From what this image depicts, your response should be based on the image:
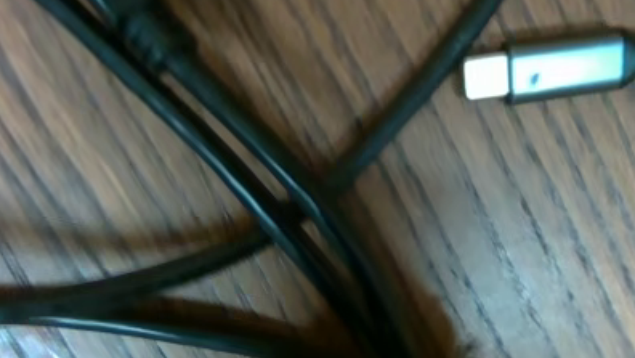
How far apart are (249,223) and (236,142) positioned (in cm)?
1.5

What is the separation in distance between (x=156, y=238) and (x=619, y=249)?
0.089m

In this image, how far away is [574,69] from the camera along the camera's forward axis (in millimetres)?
90

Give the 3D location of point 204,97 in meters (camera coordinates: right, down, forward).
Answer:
(-0.019, -0.014, 0.093)

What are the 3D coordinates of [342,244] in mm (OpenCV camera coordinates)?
(5, 12, 94)

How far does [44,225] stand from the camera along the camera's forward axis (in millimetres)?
97

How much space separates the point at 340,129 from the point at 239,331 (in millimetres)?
42

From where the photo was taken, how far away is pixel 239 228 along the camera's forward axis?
0.097m

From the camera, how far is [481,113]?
9.5 cm

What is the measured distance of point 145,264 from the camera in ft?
0.322

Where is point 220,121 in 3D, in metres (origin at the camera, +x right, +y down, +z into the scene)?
(-0.016, -0.010, 0.094)

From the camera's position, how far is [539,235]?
0.097 metres

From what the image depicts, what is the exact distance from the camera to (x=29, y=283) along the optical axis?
3.88 inches

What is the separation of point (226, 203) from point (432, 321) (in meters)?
0.045

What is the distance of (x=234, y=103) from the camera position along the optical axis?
0.093m

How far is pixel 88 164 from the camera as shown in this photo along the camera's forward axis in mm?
96

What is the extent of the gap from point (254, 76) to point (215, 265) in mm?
34

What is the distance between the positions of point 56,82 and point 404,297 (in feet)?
0.236
